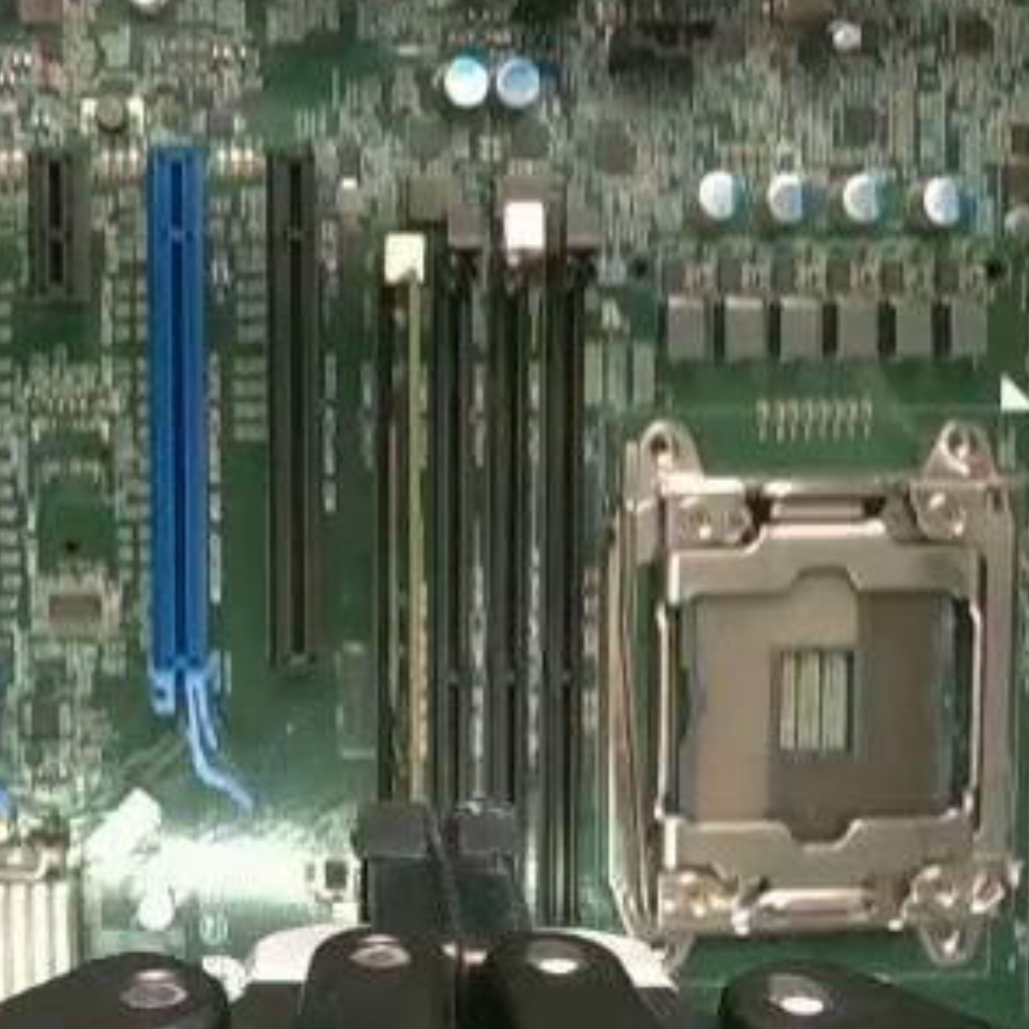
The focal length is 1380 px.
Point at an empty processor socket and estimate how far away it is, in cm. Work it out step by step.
Position in the image: (813, 708)
Edges: (812, 481), (812, 929)
Size in pixels = 929 - 481 = 448 px
Real size: about 8.3 cm
Distance from the camera = focal length * real size / size in pixels = 1380 * 8.3 / 448 = 25.6 cm
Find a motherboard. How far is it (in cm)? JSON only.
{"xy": [96, 57], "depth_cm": 24.4}
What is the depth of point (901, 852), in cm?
25.3
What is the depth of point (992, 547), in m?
0.254
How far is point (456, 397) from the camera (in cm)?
24.8
